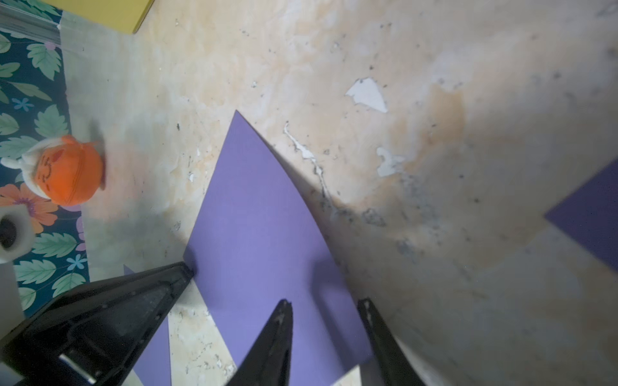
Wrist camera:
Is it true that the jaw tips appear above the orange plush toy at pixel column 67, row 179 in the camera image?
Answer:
No.
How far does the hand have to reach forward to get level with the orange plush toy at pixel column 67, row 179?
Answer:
~20.5 cm.
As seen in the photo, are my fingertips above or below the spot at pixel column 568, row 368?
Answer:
Above.
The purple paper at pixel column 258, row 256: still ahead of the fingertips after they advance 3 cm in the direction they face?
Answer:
Yes.
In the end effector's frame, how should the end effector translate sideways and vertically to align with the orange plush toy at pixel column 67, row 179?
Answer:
Left: 34.7 cm and down: 3.4 cm.
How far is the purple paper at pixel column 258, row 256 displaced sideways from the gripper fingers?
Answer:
Left: 3.9 cm.
